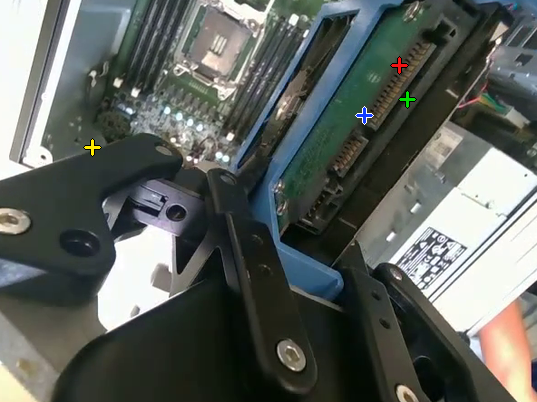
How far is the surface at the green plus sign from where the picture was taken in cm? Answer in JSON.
{"value_cm": 10.7}
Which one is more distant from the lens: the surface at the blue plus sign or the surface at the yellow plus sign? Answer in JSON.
{"value": "surface at the yellow plus sign"}
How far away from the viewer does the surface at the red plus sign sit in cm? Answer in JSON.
{"value_cm": 10.7}
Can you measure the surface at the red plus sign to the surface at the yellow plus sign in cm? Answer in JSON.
{"value_cm": 33.8}
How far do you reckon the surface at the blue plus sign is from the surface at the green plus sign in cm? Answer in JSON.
{"value_cm": 1.3}
